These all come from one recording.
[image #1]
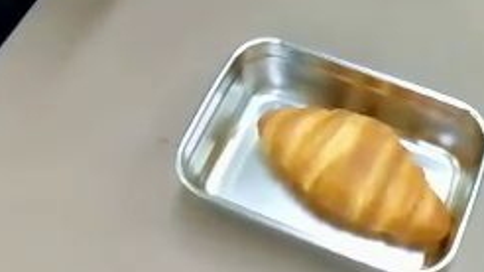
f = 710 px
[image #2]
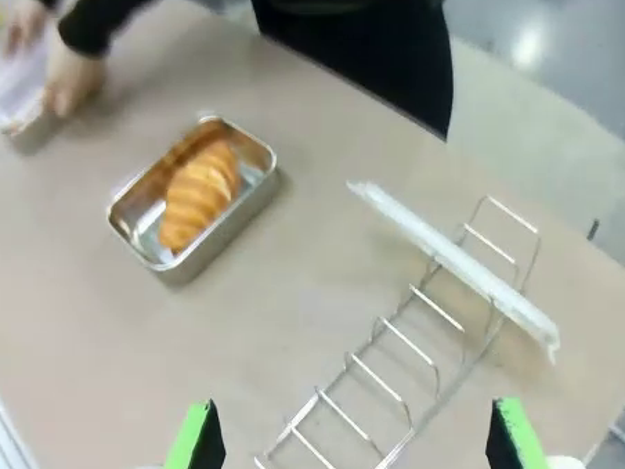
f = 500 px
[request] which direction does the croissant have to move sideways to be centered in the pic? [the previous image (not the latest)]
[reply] left
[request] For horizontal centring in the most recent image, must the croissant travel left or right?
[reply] right
